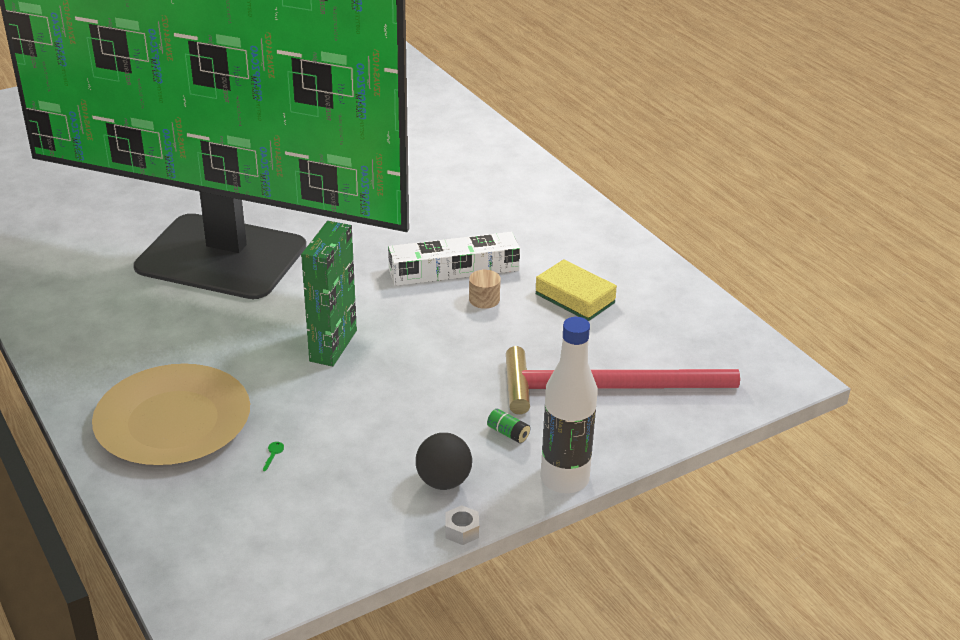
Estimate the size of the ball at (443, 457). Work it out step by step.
Physical span ≈ 6.7 cm
Opposite edges: (443, 432), (443, 489)
Apparent span = 489 - 432 = 57 px
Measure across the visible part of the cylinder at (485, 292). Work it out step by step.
Physical span ≈ 5.5 cm
Opposite edges: (485, 270), (485, 308)
Apparent span = 308 - 270 = 38 px
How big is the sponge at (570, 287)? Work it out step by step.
Physical span ≈ 10.9 cm
Opposite edges: (541, 273), (608, 306)
Apparent span = √((608 - 541)² + (306 - 273)²) = 75 px
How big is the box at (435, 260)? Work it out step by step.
Physical span ≈ 19.4 cm
Opposite edges: (389, 266), (519, 250)
Apparent span = √((519 - 389)² + (266 - 250)²) = 131 px
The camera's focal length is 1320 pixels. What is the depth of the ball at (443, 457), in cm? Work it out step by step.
Depth = focal length · physical span / apparent span = 1320 · 6.7 / 57 = 155.2 cm
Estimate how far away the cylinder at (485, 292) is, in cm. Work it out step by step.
Depth = focal length · physical span / apparent span = 1320 · 5.5 / 38 = 191.1 cm
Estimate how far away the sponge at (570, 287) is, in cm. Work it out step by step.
Depth = focal length · physical span / apparent span = 1320 · 10.9 / 75 = 191.8 cm
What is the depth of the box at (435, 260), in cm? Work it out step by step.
Depth = focal length · physical span / apparent span = 1320 · 19.4 / 131 = 195.5 cm
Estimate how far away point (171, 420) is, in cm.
167.4
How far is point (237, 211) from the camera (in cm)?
193.7
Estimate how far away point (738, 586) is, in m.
2.344
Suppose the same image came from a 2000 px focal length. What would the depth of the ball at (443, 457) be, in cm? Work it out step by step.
Depth = focal length · physical span / apparent span = 2000 · 6.7 / 57 = 235.1 cm
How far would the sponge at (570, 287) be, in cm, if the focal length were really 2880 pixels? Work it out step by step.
Depth = focal length · physical span / apparent span = 2880 · 10.9 / 75 = 418.6 cm
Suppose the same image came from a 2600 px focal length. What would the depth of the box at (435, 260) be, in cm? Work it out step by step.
Depth = focal length · physical span / apparent span = 2600 · 19.4 / 131 = 385.0 cm
